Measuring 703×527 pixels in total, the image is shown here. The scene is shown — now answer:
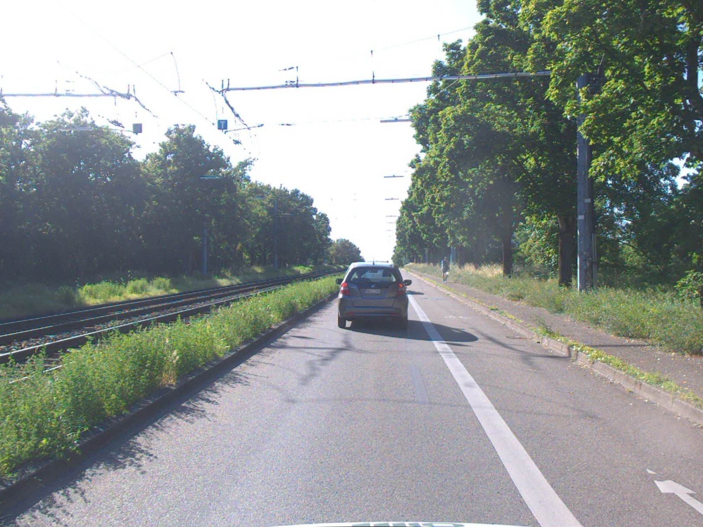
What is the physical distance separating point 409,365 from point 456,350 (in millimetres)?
2285

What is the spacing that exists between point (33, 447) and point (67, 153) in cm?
5244

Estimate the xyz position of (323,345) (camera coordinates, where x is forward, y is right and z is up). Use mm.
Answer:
(13187, -523, -1459)

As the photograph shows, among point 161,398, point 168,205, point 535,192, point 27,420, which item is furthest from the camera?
point 168,205

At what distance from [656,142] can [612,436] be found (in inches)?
345

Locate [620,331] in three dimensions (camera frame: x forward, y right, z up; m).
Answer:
(13.69, 5.24, -1.27)

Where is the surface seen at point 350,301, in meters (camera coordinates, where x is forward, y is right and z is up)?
(15.79, -0.02, -0.80)

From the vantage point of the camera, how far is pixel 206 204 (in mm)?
66189

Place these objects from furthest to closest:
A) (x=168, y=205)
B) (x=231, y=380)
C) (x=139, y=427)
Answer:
(x=168, y=205), (x=231, y=380), (x=139, y=427)

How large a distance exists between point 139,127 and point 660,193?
2556 centimetres

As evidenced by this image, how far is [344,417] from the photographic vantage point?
23.4ft

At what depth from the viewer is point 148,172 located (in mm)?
56214

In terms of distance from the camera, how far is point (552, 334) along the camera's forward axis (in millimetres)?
14048

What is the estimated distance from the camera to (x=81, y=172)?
51.2 meters

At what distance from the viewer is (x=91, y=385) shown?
254 inches

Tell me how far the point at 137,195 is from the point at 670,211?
39357 mm

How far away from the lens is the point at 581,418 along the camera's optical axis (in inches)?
282

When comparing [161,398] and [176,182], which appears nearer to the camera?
[161,398]

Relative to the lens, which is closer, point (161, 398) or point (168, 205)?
point (161, 398)

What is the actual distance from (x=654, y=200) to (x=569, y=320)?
72.6ft

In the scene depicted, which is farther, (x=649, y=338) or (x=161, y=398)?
(x=649, y=338)

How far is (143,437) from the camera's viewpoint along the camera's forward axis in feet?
20.6

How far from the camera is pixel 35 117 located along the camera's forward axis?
51841 mm
